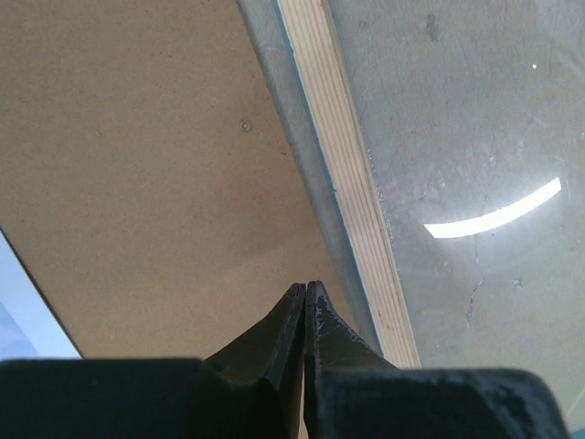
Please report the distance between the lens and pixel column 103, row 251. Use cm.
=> 17.7 centimetres
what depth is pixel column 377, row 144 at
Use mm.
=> 168 millimetres
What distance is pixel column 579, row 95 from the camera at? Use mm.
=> 165 millimetres
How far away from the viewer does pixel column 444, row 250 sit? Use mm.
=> 189 millimetres
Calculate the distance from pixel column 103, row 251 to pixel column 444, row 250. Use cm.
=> 15.7 centimetres
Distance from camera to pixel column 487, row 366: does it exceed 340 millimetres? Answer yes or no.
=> No
